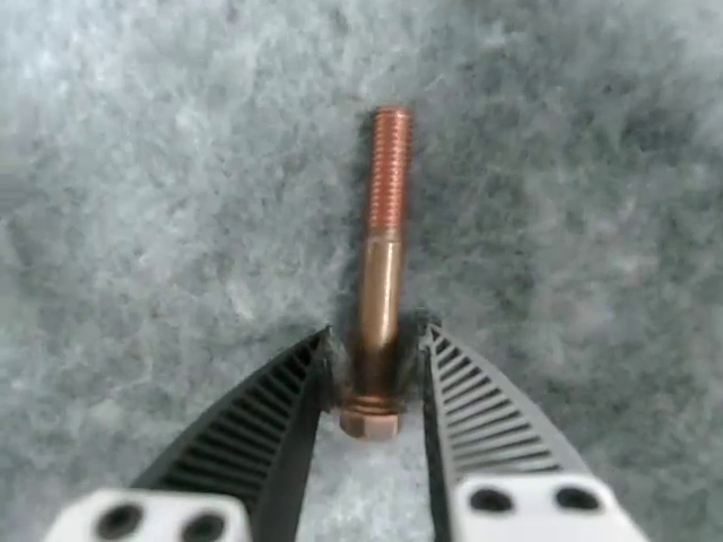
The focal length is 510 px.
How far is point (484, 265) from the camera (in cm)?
11.9
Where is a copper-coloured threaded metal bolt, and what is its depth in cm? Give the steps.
Location: (384, 250)
Edges: (367, 439), (404, 108)
Size in the image = sqrt((404 - 367)**2 + (439 - 108)**2) = 333 px
Actual size ~ 7.3 cm
Distance = focal length * actual size / size in the image = 510 * 7.3 / 333 = 11.2 cm
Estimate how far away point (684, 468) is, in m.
0.122
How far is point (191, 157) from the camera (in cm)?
12.1
